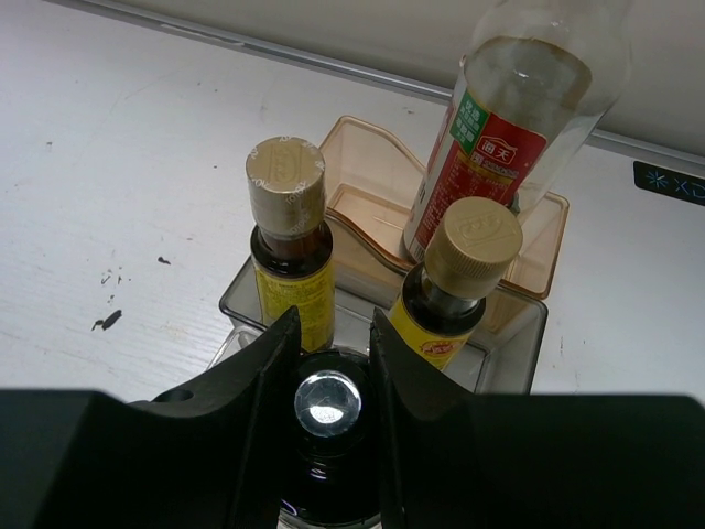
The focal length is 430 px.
The physical width of the brown embossed cap at pixel (478, 237) comes out to 2.6 centimeters.
The distance between the camera and the brown embossed cap at pixel (478, 237) comes out to 14.3 centimeters.
Physically, the brown embossed cap at pixel (478, 237) is about 3.6 centimeters in length.
